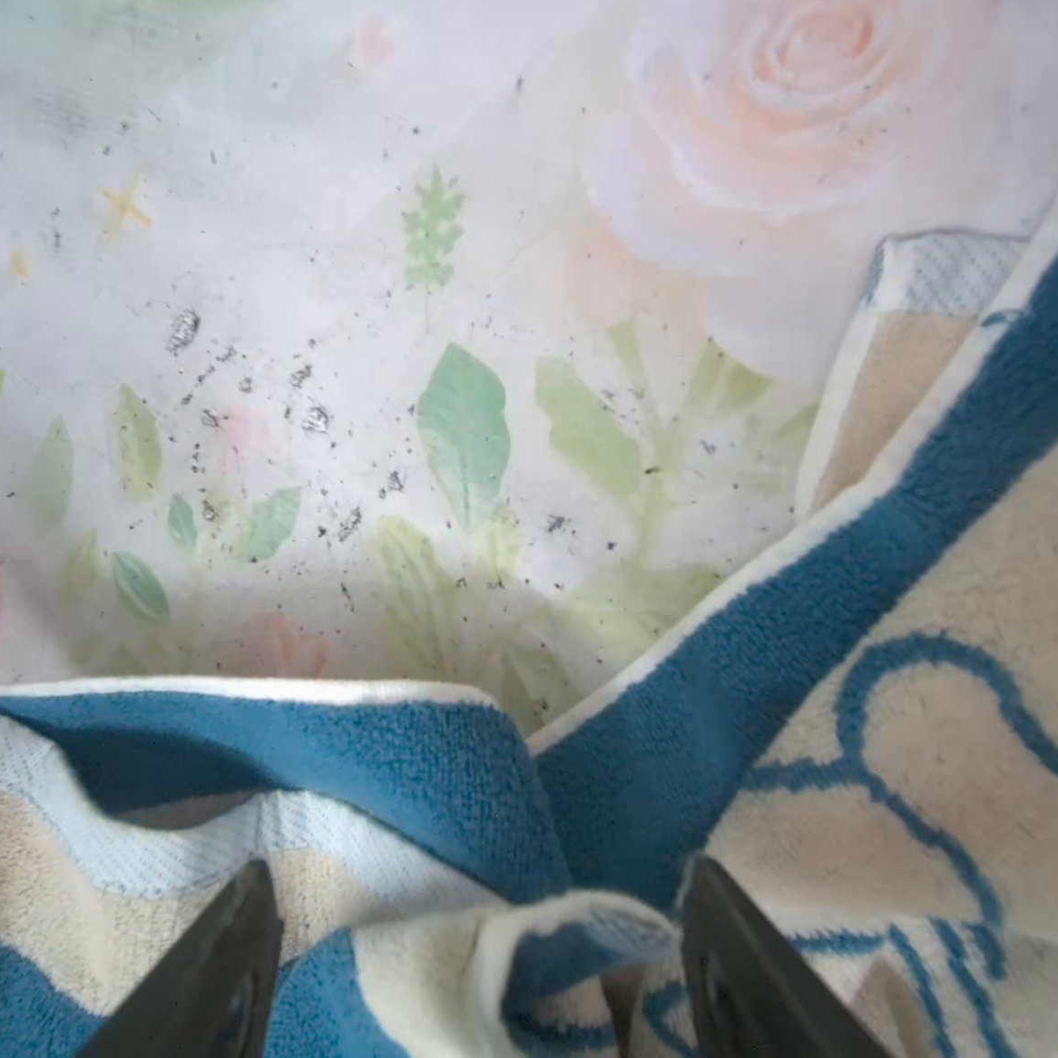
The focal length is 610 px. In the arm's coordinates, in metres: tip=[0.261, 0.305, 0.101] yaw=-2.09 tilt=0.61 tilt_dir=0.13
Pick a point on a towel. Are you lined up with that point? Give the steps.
Towel: pixel (1001, 727)
Going straight down, the gripper lands at: (587, 741)
Gap right in the image: about 0.087 m
Gap up in the image: about 0.017 m
Image right, in the arm's axes = (cos(yaw), sin(yaw)) = (cos(-2.09), sin(-2.09)) = (-0.496, -0.868)
Image up, in the arm's axes = (-sin(yaw), cos(yaw)) = (0.868, -0.496)
Move = gap right * image right + gap up * image up = 0.087 * (-0.496, -0.868) + 0.017 * (0.868, -0.496) = (-0.028, -0.084) m
New position = tip + move = (0.261, 0.305) + (-0.028, -0.084) = (0.233, 0.221) m
Length of the move = sqrt((-0.028)^2 + (-0.084)^2) = 0.089 m
Lined up (within 0.02 m)? 0.089 >= 0.02, so no
